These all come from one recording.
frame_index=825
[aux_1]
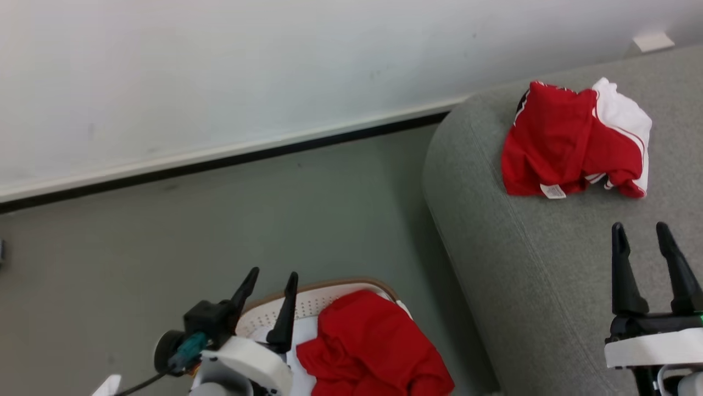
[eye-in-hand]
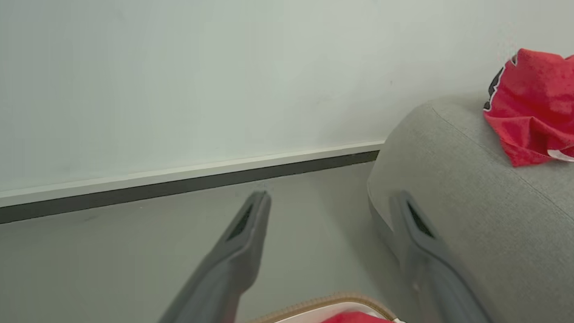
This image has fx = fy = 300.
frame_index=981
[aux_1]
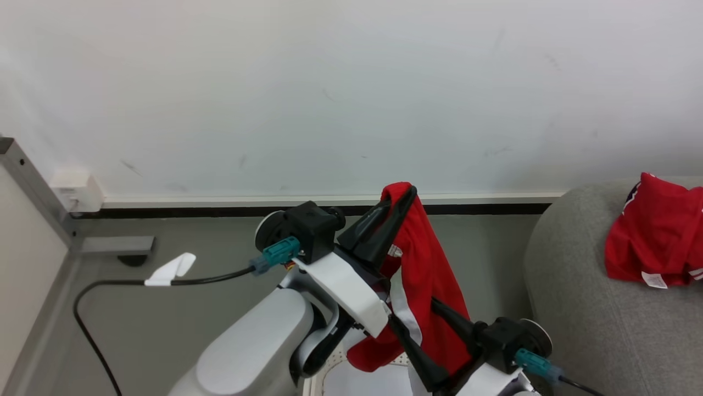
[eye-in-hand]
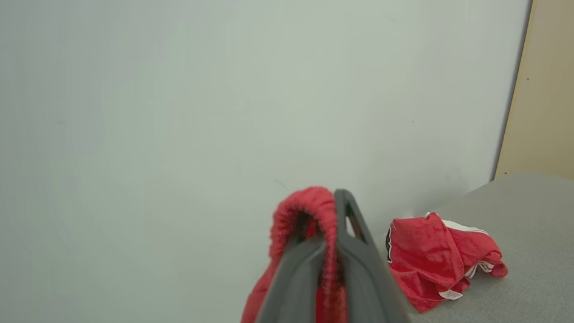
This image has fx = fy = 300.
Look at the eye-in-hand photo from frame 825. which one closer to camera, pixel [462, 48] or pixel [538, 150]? Pixel [538, 150] is closest.
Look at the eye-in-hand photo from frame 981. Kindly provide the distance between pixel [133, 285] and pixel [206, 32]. Roughly 48.8 cm.
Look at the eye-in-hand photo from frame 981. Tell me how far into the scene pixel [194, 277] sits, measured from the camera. Roughly 64.8 cm.
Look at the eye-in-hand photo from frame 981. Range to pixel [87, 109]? About 48.9 cm from the camera.
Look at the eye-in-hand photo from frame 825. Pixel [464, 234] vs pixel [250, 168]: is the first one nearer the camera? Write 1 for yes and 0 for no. 1
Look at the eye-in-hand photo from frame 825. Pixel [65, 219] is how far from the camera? Somewhere near 60.4 cm.
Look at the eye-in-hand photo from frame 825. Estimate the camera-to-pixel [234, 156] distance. 69.7 cm from the camera.
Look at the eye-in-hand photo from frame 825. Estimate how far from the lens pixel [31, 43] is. It's 44.0 cm away.
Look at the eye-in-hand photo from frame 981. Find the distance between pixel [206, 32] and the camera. Maybe 56.2 cm.
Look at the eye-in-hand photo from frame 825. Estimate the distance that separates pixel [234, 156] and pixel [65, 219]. Best guess: 34.2 cm.
